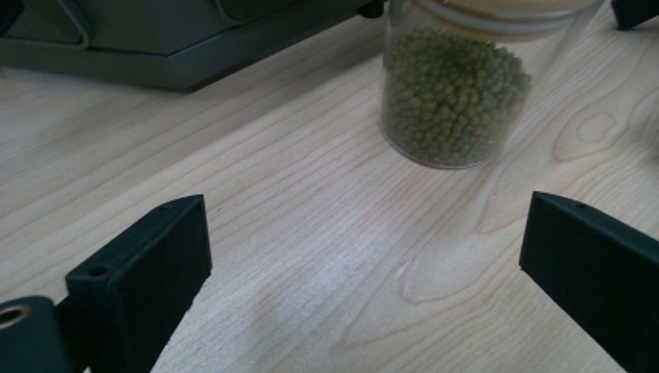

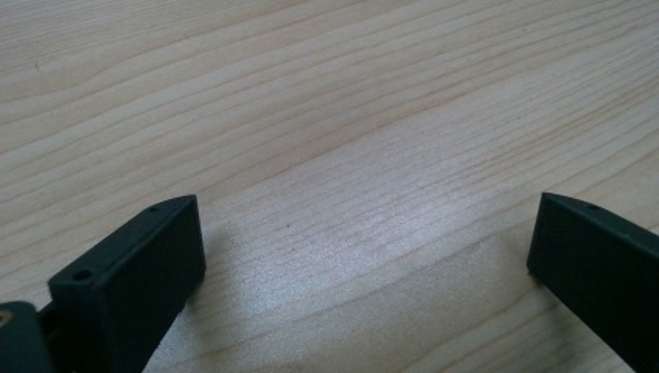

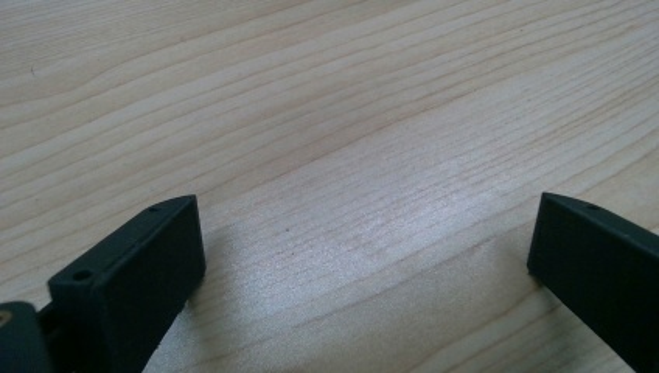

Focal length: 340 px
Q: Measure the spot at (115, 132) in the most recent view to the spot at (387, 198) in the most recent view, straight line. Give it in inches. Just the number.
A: 3
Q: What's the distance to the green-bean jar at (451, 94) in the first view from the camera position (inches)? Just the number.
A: 4
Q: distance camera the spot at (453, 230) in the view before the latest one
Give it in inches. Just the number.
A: 4
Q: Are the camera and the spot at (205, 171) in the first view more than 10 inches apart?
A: No.
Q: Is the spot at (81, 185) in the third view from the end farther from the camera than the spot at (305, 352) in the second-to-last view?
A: Yes.
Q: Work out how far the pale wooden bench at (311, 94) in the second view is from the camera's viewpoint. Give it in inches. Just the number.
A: 4
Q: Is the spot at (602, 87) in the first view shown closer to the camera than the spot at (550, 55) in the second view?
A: No.
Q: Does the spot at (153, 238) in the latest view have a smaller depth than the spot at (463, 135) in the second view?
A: Yes.
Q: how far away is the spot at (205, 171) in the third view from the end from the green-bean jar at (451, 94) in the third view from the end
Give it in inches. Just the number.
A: 4
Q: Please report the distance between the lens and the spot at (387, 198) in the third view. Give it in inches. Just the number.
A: 4
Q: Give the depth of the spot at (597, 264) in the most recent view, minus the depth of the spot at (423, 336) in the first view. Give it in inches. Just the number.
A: -2
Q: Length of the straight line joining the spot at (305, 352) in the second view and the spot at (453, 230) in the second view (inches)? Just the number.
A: 2
